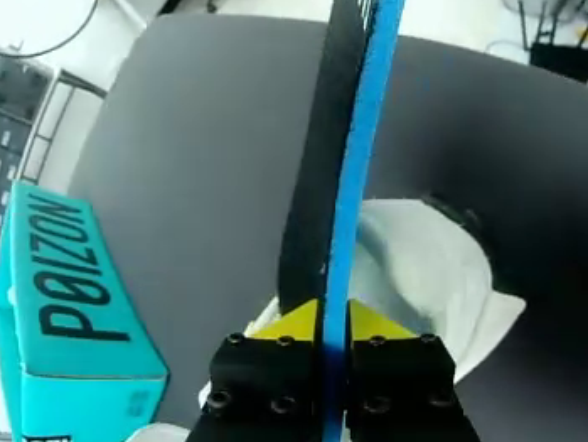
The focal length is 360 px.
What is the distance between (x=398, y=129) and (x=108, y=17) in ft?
9.774

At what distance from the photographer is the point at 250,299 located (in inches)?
11.31

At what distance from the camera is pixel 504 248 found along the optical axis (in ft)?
0.576

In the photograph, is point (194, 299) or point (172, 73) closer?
point (194, 299)

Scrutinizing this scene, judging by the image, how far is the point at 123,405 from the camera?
1.012ft

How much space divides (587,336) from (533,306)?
0.038m

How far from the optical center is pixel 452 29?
38.43 inches

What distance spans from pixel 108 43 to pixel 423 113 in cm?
299.4

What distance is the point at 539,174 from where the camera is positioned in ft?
0.552

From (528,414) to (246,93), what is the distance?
0.365 metres

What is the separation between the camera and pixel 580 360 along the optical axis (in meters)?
0.135

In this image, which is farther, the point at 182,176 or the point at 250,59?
the point at 182,176

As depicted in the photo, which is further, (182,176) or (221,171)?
(182,176)

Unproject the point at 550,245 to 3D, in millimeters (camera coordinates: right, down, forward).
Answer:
(139, 19, 159)

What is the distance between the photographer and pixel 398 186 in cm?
22.6

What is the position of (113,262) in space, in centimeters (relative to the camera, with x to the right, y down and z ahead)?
(-26.1, 6.7, 46.8)

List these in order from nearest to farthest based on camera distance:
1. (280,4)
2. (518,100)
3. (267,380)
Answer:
1. (267,380)
2. (518,100)
3. (280,4)

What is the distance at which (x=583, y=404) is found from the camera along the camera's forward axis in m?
0.126

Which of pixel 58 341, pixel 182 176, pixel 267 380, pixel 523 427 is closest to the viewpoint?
pixel 267 380

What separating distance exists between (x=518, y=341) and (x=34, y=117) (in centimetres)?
274.0

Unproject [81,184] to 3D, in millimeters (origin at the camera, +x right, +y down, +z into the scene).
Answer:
(-447, -58, 648)

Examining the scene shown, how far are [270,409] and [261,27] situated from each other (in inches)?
15.62

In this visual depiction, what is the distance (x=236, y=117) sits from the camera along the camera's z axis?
1.152ft
